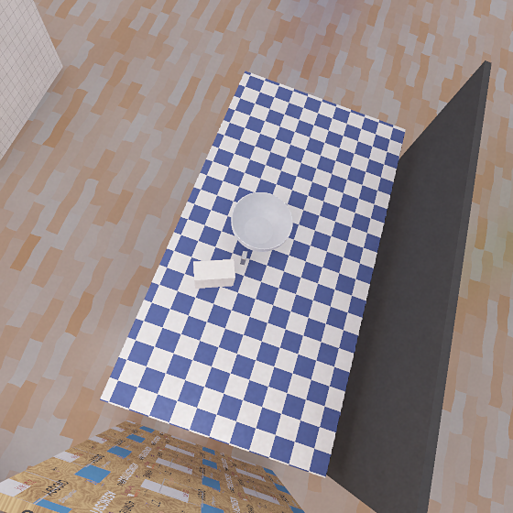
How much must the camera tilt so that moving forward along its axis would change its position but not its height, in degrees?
70 degrees

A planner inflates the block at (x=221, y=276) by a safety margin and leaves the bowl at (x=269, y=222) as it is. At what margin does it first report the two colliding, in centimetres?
5.9 centimetres

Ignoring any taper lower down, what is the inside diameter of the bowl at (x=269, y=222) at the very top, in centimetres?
17.3 centimetres

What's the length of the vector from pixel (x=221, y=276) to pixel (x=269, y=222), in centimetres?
26.3 centimetres

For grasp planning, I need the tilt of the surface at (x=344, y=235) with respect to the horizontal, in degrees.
0 degrees

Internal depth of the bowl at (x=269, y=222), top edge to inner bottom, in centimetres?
7.6 centimetres

